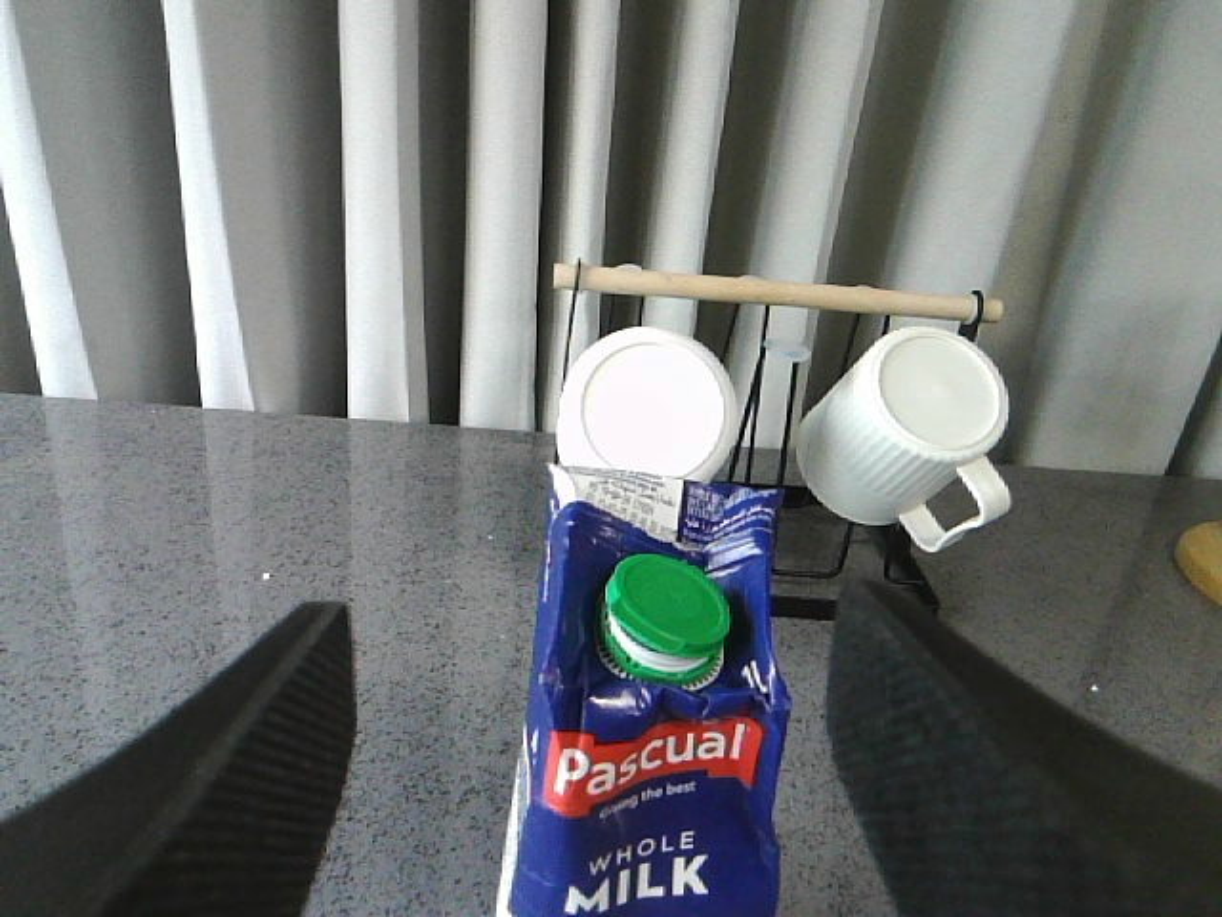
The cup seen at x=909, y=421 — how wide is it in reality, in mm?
The cup seen at x=909, y=421: about 98 mm.
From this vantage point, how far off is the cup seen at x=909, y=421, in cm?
Depth: 45.4 cm.
